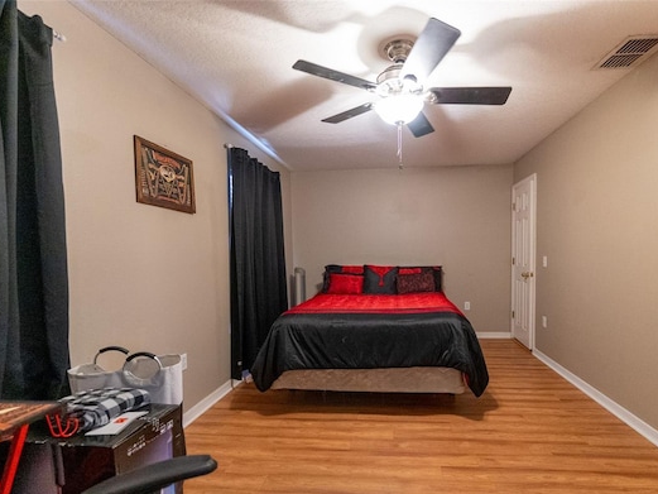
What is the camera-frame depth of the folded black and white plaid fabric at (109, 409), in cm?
127.3
